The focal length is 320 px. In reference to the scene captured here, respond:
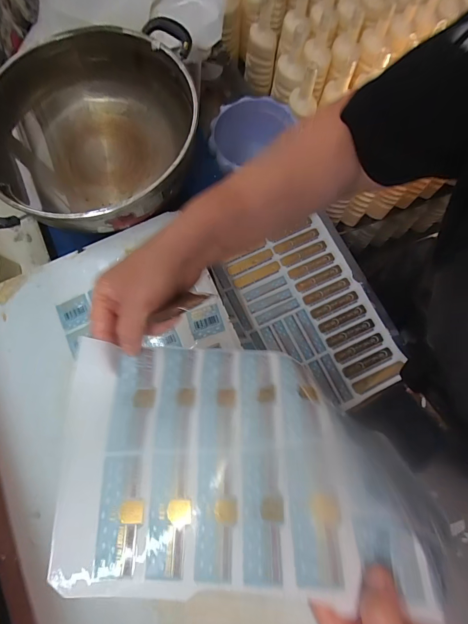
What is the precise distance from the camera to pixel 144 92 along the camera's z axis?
544mm

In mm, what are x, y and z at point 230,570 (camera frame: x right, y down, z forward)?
(-3, 203, 242)

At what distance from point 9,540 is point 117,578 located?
0.805 ft

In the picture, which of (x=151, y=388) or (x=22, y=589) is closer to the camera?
(x=151, y=388)

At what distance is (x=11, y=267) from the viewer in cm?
55.7

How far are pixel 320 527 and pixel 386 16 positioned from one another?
114.1 cm

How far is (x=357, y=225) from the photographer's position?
3.012 ft

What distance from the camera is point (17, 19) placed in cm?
69.3

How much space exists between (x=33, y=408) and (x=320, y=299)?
0.497 meters

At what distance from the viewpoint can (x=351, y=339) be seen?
0.580 meters

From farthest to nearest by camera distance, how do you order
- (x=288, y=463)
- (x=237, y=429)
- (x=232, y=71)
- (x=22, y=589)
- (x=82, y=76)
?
(x=232, y=71), (x=82, y=76), (x=22, y=589), (x=237, y=429), (x=288, y=463)

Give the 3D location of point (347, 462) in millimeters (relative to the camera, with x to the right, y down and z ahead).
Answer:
(93, 125, 263)

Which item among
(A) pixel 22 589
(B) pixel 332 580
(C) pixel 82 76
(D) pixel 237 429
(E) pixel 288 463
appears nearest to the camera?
(B) pixel 332 580

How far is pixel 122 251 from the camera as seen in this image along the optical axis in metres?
0.487

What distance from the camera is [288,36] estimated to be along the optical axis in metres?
0.955

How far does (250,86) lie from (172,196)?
0.710 metres

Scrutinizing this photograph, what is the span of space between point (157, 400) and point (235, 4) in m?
1.142

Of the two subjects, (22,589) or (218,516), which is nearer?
(218,516)

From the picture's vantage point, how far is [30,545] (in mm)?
387

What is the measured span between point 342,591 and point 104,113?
69.7cm

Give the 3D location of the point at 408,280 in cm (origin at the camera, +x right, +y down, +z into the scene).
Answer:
(29.7, -5.3, 56.4)

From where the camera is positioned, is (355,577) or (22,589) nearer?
(355,577)

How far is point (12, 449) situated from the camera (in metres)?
0.415
